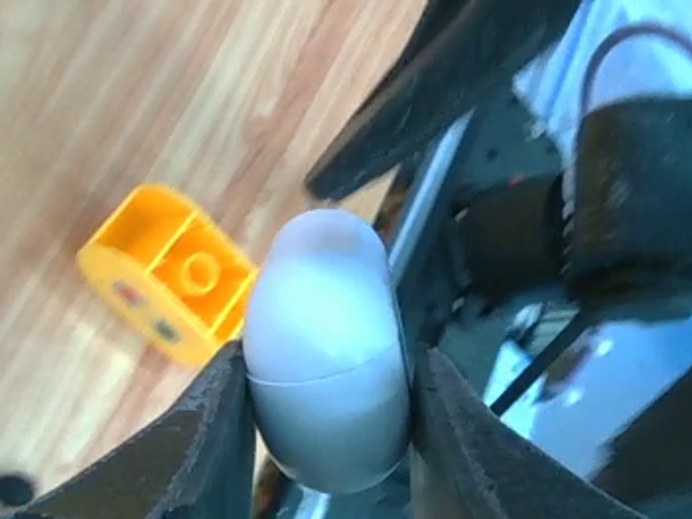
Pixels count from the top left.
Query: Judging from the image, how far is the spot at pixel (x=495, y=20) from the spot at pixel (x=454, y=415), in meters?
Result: That's roughly 0.049 meters.
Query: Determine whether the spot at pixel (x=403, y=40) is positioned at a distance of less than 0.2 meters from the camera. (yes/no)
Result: No.
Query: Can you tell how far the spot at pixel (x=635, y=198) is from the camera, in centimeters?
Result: Close to 33.0 centimeters.
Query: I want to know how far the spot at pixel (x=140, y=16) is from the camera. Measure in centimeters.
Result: Somewhere near 33.4 centimeters.
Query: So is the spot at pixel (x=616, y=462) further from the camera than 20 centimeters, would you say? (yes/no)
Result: No.
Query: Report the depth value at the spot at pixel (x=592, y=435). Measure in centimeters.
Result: It's roughly 49.9 centimeters from the lens.
